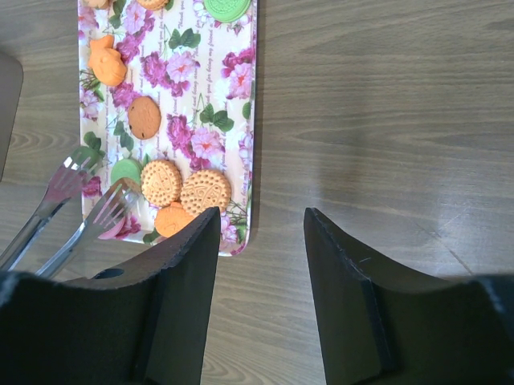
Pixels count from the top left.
Someone sharing the camera's viewpoint is told to glance toward the green cookie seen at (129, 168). With 12 o'clock straight ahead, should they glance nearer 3 o'clock or 9 o'clock? Return JSON. -> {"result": "9 o'clock"}
Which edge of the photo, left or right, is the green cookie farther from? Return JSON. -> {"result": "right"}
